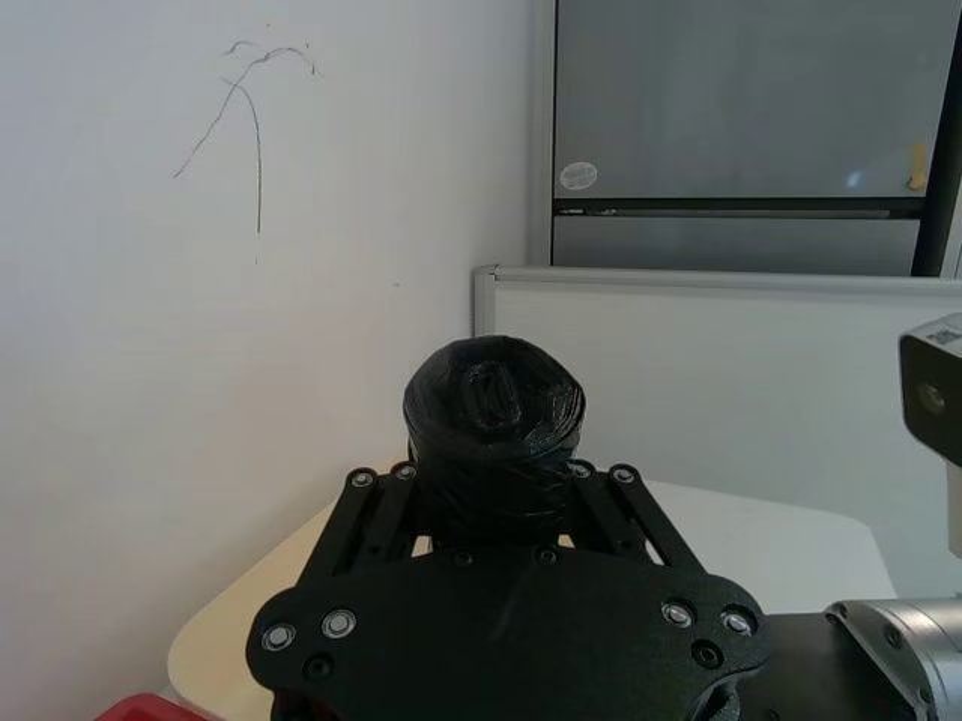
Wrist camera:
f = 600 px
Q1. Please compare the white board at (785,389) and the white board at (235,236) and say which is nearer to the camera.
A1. The white board at (235,236).

